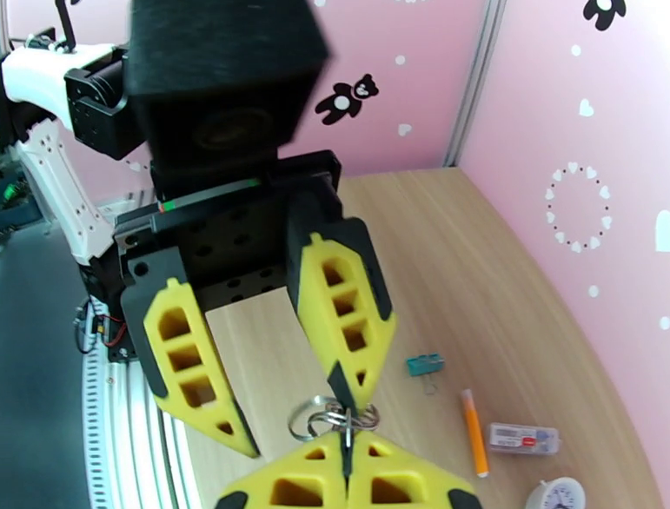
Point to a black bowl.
No black bowl in this image

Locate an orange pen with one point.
column 473, row 432

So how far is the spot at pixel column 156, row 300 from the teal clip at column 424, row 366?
17.9 inches

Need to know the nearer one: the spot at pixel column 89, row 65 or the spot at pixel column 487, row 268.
The spot at pixel column 89, row 65

